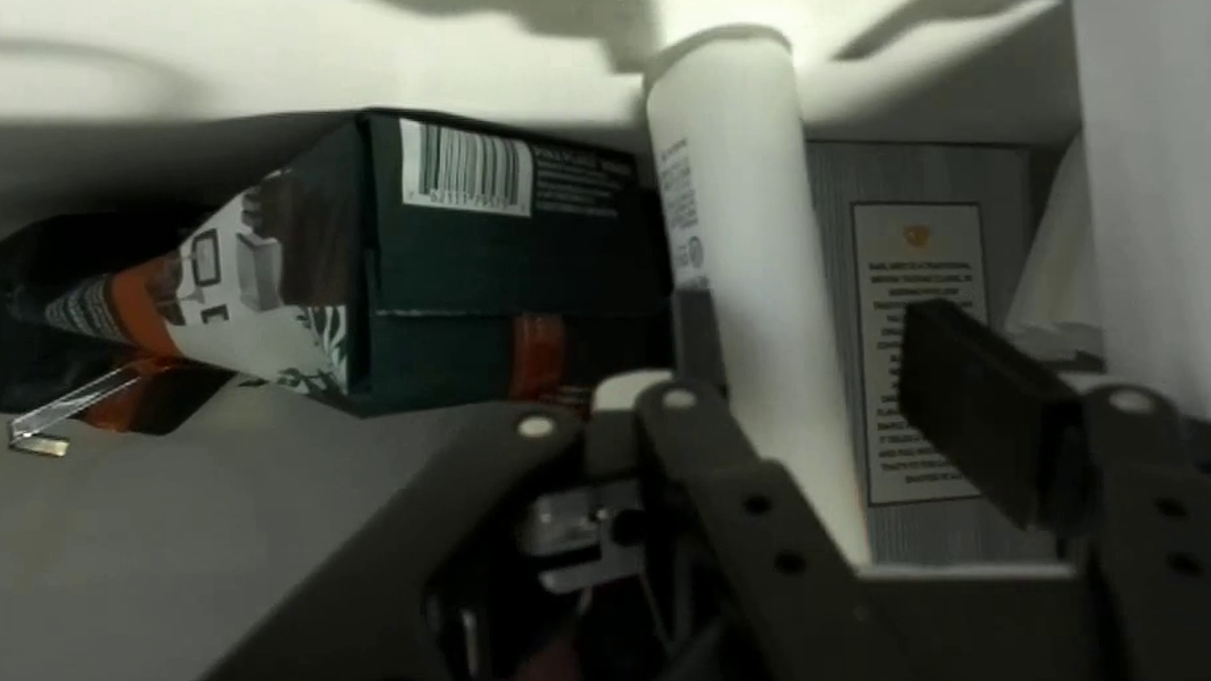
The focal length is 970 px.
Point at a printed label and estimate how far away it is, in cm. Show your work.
Position in the image: (468, 170)
Opposite edges: (459, 209), (469, 132)
Size in the image = sqrt((469 - 459)**2 + (209 - 132)**2) = 78 px
Actual size ~ 1.8 cm
Depth = focal length * actual size / size in the image = 970 * 1.8 / 78 = 22.4 cm
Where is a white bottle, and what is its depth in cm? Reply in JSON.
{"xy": [725, 128], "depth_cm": 17.3}
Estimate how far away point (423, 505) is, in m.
0.10
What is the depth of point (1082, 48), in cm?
15.6
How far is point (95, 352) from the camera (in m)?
0.35
